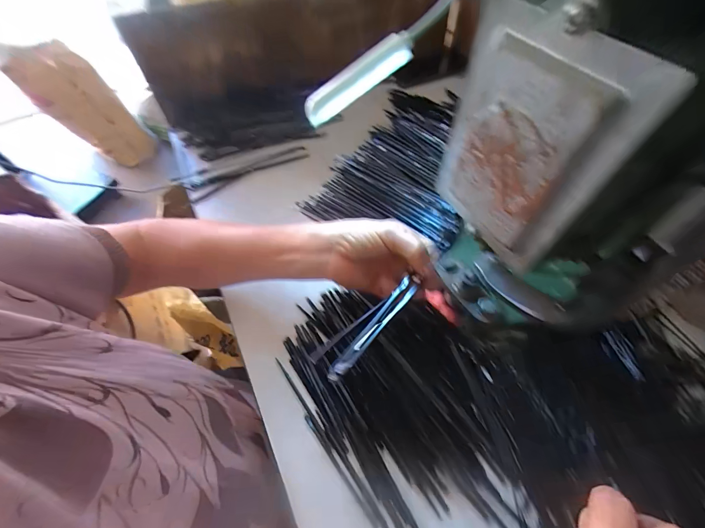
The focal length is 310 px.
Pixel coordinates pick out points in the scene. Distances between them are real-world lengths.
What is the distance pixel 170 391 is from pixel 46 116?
185.2cm

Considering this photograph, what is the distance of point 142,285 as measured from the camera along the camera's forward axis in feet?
1.057

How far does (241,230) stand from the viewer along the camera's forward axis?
29.7cm

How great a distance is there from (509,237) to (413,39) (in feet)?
0.518

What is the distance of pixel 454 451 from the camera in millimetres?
264

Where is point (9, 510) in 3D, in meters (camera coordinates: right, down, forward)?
(-0.134, 0.096, 0.121)

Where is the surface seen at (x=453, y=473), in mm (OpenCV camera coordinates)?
(84, 174, 257)

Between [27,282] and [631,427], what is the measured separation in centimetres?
45.7

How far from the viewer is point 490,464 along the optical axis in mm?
259

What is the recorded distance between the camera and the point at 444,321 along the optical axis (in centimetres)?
33.1

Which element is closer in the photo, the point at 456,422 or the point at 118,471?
the point at 118,471

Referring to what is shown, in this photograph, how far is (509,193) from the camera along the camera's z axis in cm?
16.7

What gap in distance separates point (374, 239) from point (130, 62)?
1.552 metres

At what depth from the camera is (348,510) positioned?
25.0 centimetres

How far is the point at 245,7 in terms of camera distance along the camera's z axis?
442mm

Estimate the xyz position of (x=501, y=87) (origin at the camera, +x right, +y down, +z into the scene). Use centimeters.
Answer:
(6.9, -8.2, 14.4)

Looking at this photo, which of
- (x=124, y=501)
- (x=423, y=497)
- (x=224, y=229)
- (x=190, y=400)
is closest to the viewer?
(x=124, y=501)

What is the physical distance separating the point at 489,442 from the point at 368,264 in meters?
0.186

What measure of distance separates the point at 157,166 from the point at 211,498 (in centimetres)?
176.2

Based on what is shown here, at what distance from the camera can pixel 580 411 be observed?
265 millimetres

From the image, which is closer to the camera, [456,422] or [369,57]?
[369,57]

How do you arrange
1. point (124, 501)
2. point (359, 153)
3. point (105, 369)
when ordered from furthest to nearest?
point (359, 153)
point (105, 369)
point (124, 501)
